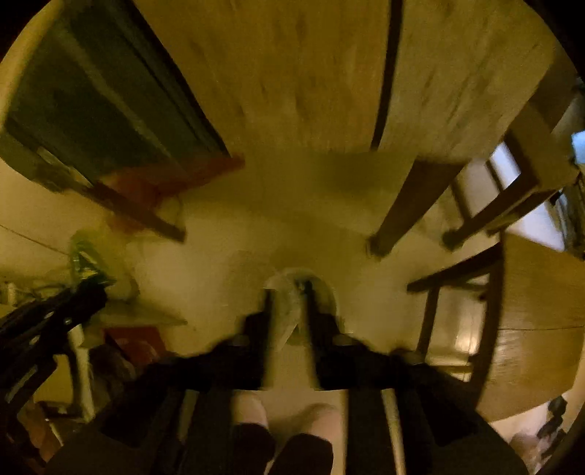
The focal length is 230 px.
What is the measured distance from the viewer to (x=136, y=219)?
0.526 metres

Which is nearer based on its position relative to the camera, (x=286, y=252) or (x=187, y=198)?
(x=286, y=252)

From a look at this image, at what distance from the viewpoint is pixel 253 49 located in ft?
0.295

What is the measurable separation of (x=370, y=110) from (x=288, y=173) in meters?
0.648

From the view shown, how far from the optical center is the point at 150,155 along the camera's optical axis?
194 mm

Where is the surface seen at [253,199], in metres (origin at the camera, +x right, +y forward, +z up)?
(-0.108, 0.747, 0.142)

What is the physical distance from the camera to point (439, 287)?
1.334 feet

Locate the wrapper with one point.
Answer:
(82, 259)

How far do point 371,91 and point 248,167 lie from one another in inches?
28.80

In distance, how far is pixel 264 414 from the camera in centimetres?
51.3

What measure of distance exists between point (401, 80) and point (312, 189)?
24.78 inches

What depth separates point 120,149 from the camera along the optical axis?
6.92 inches

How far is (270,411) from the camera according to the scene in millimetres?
543

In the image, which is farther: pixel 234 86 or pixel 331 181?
pixel 331 181

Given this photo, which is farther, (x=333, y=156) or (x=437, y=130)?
(x=333, y=156)

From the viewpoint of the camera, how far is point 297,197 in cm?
72.1

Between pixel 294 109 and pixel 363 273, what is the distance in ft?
1.830

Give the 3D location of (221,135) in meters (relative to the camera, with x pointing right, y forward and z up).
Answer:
(-0.054, 0.169, 0.089)
